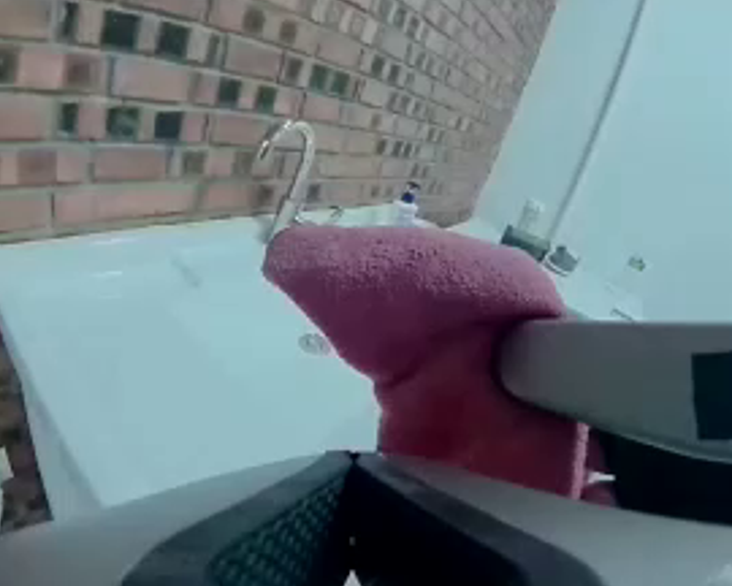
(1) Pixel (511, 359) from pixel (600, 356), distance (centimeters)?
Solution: I get 2.9 centimeters.
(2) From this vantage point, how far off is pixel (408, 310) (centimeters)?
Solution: Roughly 13.0 centimeters.
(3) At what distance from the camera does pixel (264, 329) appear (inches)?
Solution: Approximately 23.3 inches.
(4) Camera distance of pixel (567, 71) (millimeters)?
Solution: Approximately 1525 millimeters.
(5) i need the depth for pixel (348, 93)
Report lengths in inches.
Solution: It's roughly 31.2 inches from the lens.
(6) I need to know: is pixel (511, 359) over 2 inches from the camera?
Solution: Yep
